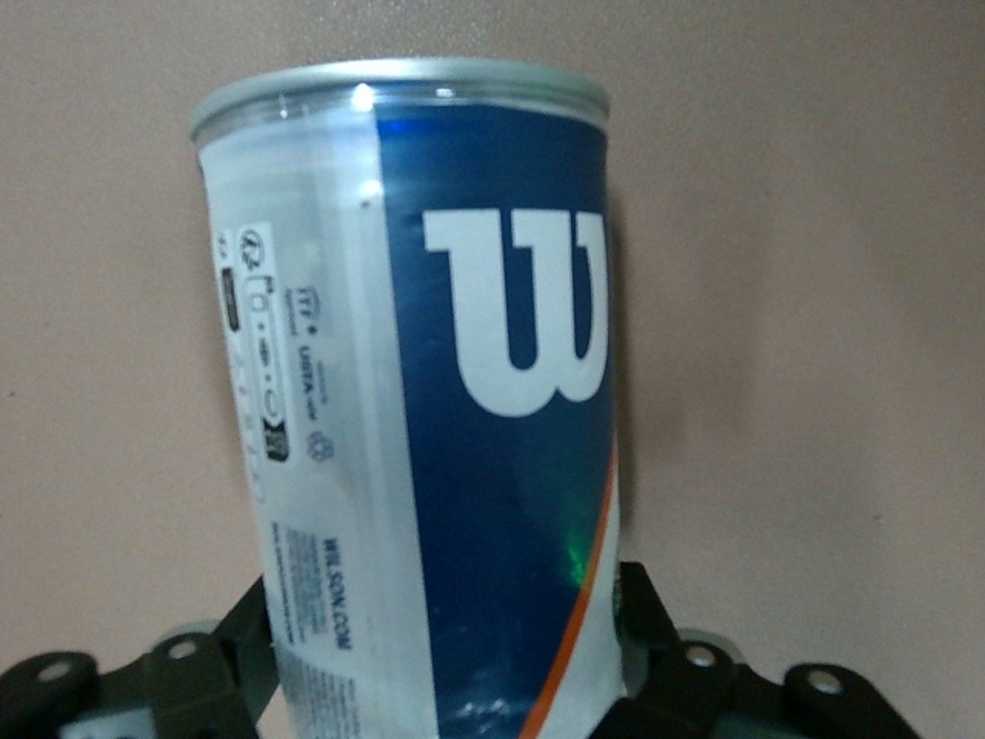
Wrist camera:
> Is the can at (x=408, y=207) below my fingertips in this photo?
Nope.
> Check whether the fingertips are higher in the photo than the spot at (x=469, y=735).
Yep.
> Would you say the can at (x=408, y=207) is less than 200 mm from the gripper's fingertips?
Yep.
